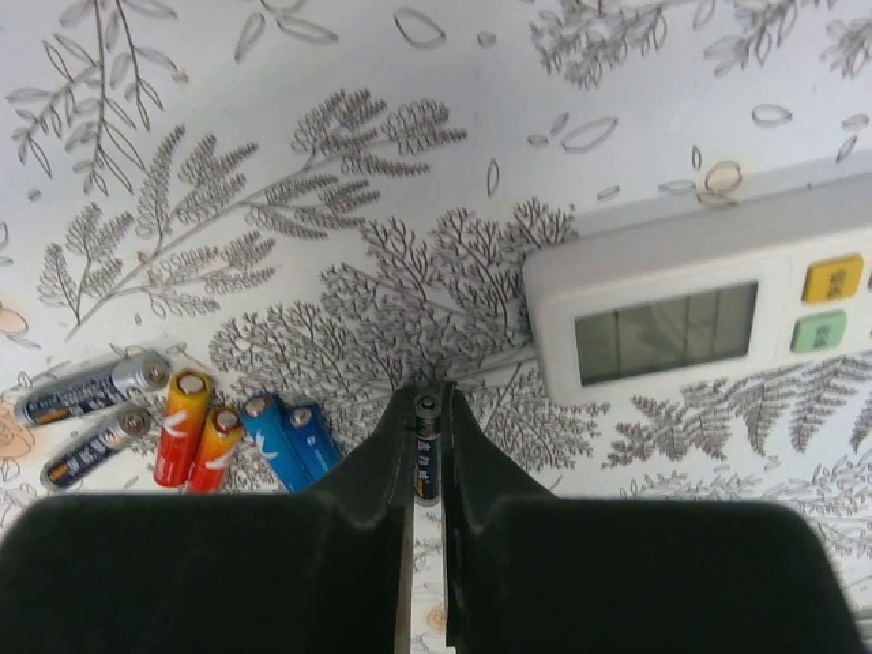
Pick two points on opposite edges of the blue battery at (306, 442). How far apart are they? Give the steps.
True size ≈ 1.1 cm
Opposite edges: (294, 448), (329, 432)
Size in pixels = sqrt((329 - 294)^2 + (448 - 432)^2) = 38 px
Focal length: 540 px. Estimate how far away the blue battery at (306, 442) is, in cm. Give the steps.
Distance = focal length * true size / size in pixels = 540 * 1.1 / 38 = 15.6 cm
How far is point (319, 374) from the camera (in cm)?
14.6
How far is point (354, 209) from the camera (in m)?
0.116
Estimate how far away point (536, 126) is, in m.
0.106
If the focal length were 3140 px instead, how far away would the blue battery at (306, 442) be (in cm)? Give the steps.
Distance = focal length * true size / size in pixels = 3140 * 1.1 / 38 = 90.9 cm
